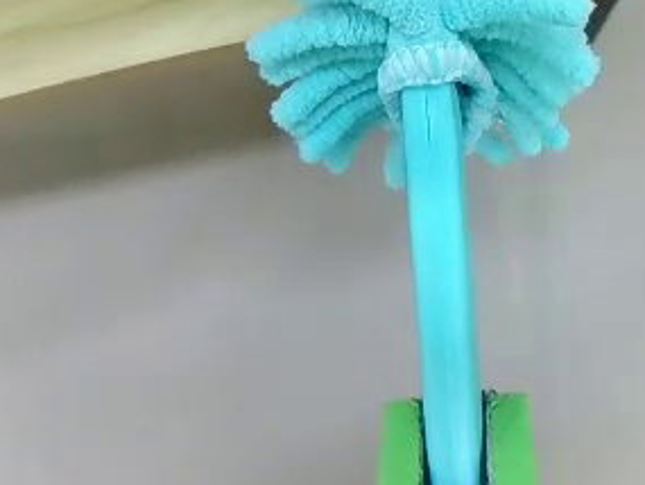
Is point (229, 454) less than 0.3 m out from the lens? no
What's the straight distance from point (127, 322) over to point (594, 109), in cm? 26.9 cm
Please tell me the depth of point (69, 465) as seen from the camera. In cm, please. 40.6 cm
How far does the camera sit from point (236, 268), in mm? 417 mm
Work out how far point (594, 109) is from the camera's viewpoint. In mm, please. 415 mm
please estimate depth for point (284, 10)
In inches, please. 10.4 in
